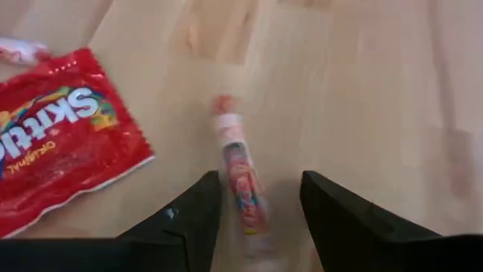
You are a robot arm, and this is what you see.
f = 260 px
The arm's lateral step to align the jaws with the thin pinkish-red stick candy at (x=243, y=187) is 1.0 cm to the left.
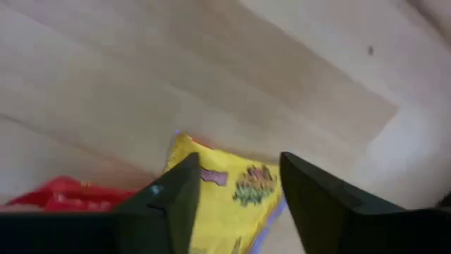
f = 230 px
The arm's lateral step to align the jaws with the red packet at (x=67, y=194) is 8.1 cm to the left.
